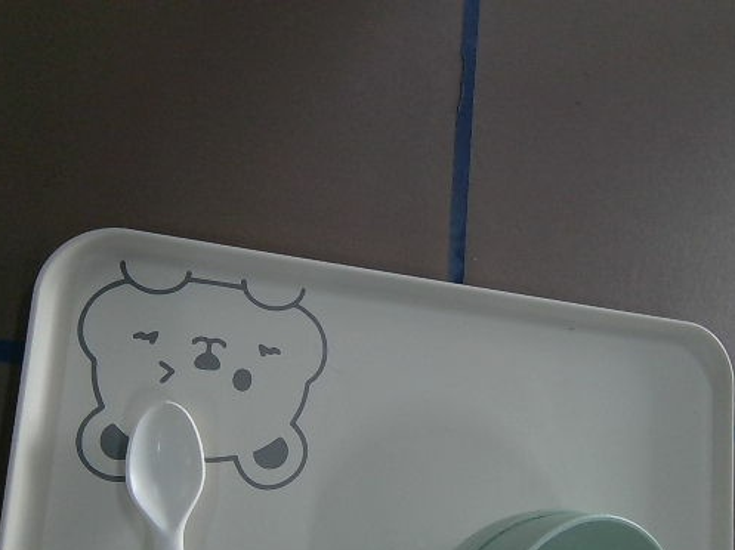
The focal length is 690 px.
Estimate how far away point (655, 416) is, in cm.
40.3
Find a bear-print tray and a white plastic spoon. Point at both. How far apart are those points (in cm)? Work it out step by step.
Bear-print tray: at (506, 383), depth ≈ 37.2 cm
White plastic spoon: at (166, 532), depth ≈ 29.8 cm
Gap across the image ≈ 17.2 cm
Depth gap = 37.2 − 29.8 = 7.4 cm
Total distance = √(gap across the image² + depth gap²) = √(17.2² + 7.4²) = 18.7 cm
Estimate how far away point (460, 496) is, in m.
0.36
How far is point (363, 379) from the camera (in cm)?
34.5
